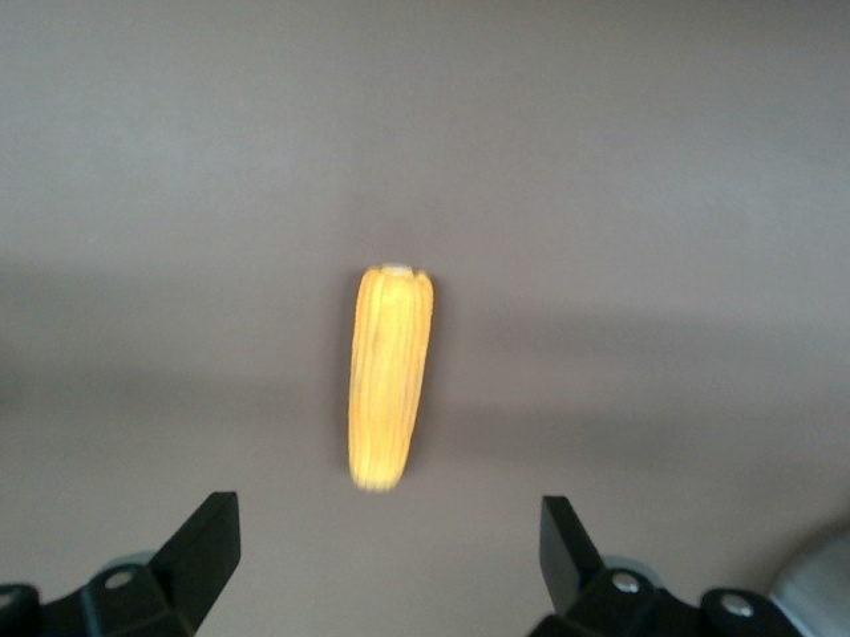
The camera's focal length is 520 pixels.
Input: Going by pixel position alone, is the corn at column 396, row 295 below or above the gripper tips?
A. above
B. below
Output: A
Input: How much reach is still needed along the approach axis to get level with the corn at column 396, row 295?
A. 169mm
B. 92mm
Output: A
